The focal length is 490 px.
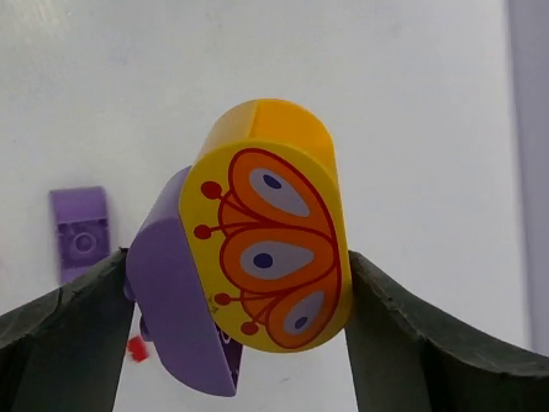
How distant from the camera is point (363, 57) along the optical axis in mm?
393

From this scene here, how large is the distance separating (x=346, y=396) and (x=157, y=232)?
1.272 feet

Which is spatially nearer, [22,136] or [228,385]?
[228,385]

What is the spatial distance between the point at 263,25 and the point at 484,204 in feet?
0.987

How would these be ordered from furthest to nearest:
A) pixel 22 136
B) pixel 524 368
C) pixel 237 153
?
pixel 22 136
pixel 237 153
pixel 524 368

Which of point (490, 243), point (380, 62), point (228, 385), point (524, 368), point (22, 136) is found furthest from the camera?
point (490, 243)

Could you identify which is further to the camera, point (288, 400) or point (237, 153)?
point (288, 400)

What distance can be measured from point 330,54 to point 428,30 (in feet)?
0.354

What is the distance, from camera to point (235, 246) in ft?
0.387

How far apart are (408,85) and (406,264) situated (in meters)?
0.164

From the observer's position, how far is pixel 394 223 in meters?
0.443

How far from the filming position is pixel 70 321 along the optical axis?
0.096 m

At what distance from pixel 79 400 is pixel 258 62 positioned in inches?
11.31

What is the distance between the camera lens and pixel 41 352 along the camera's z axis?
83 mm

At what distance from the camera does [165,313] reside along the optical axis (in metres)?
0.129

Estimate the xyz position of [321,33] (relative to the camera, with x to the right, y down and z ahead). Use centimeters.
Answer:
(3.6, -13.1, 37.0)

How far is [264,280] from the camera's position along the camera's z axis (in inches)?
4.81

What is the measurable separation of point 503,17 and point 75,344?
499 millimetres

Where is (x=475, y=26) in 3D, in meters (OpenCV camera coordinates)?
(0.185, -0.166, 0.451)

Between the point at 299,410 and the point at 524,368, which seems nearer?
the point at 524,368

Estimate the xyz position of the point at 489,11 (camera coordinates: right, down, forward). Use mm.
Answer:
(201, -182, 457)

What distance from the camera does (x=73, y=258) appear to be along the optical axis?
289mm

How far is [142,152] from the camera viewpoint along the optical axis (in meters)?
0.317
